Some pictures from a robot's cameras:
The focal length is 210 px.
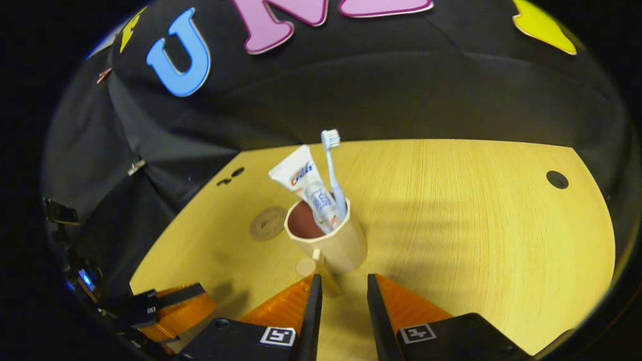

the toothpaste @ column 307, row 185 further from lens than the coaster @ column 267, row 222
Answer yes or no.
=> No.
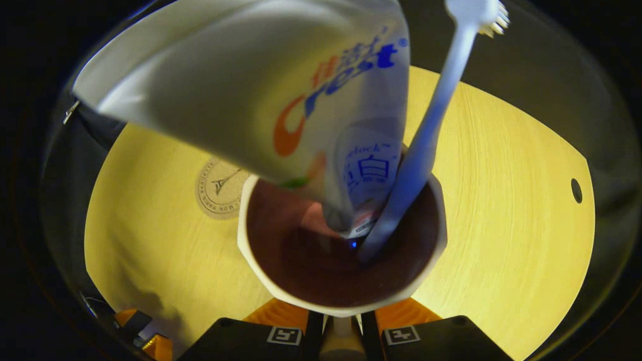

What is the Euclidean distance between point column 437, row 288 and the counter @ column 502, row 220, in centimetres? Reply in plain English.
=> ~11.6 centimetres
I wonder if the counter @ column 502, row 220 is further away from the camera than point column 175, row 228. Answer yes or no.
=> No.
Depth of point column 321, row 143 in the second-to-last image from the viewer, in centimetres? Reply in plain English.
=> Somewhere near 55.6 centimetres.
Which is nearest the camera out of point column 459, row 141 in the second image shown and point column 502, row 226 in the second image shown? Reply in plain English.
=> Point column 502, row 226 in the second image shown, it seems.
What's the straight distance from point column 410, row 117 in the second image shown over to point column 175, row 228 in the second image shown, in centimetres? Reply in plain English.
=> roughly 33.4 centimetres
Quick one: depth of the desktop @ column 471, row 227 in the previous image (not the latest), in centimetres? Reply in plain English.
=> Somewhere near 20.9 centimetres.
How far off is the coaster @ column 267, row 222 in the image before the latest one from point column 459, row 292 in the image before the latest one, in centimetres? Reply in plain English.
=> About 35.1 centimetres apart.
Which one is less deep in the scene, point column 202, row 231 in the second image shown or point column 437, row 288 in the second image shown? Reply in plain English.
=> point column 437, row 288 in the second image shown
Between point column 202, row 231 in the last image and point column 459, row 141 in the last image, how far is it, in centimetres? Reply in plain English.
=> Approximately 32.6 centimetres.
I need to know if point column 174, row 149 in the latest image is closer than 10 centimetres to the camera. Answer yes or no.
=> No.
